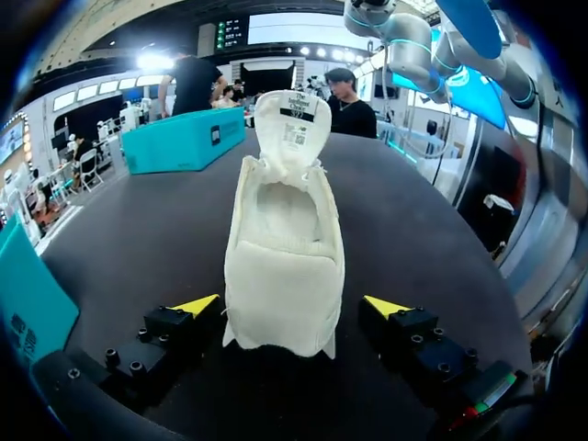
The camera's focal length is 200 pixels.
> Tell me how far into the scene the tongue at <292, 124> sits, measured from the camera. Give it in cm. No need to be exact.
approx. 17 centimeters
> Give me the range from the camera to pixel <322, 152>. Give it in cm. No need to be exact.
approx. 58 centimeters
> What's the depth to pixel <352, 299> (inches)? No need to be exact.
approx. 7 inches
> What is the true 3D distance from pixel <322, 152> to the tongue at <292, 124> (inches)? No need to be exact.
approx. 18 inches
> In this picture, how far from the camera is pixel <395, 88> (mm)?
approx. 3498 millimeters
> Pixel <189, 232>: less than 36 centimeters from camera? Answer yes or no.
yes
